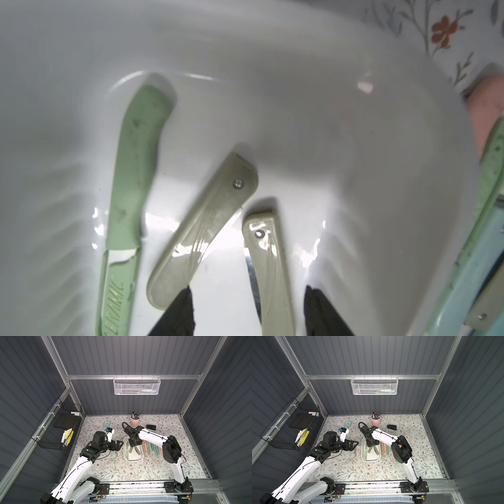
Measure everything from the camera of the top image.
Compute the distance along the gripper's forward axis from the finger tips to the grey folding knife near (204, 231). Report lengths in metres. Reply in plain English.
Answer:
Only counting the approach direction, the grey folding knife near (204, 231) is forward of the fingertip plane by 0.047 metres.
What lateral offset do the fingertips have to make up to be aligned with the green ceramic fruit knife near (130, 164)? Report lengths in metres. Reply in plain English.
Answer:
The TCP must translate sideways to align with the green ceramic fruit knife near (130, 164), by 0.064 metres to the left.
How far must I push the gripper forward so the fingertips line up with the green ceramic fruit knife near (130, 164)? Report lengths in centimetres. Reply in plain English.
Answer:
Looking down the gripper's axis, the fingertips are behind the green ceramic fruit knife near (130, 164) by 4.6 centimetres.
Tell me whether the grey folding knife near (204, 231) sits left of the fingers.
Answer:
yes
